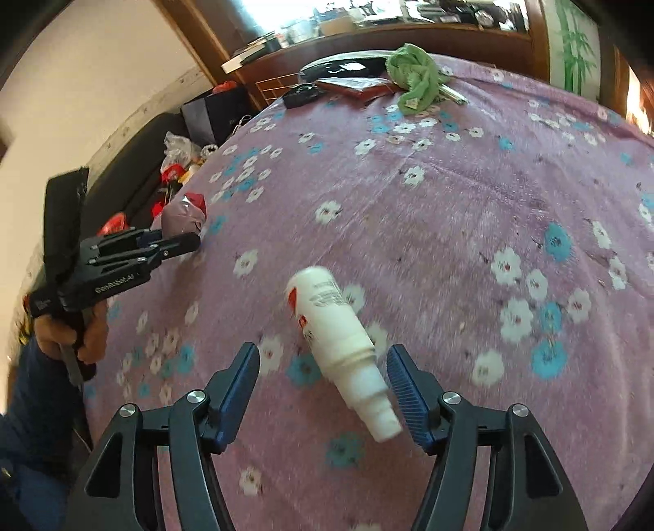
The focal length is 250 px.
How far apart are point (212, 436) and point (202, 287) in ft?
0.581

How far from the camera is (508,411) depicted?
6.1cm

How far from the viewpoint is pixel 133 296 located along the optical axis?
0.262m

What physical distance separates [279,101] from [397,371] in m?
0.523

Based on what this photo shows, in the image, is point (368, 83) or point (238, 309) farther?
point (368, 83)

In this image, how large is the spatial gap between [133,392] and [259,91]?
125.4 cm

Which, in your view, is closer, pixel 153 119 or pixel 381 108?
pixel 381 108

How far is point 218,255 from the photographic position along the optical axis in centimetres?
22.8

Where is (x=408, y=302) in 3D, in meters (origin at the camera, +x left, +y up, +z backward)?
(-0.052, -0.012, -0.143)

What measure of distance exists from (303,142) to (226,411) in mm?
301

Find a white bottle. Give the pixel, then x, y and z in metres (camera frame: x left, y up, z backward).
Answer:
[331, 322], at (-0.004, -0.019, -0.118)

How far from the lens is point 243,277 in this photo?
20.1cm

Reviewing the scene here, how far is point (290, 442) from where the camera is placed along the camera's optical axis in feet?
0.410

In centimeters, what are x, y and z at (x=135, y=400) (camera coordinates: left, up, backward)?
(19.1, -12.2, -18.3)

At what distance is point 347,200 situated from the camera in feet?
0.657

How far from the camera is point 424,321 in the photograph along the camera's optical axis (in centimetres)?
13.4

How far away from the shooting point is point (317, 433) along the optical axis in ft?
0.403

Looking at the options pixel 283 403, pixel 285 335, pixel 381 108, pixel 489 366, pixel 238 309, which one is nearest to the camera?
pixel 489 366
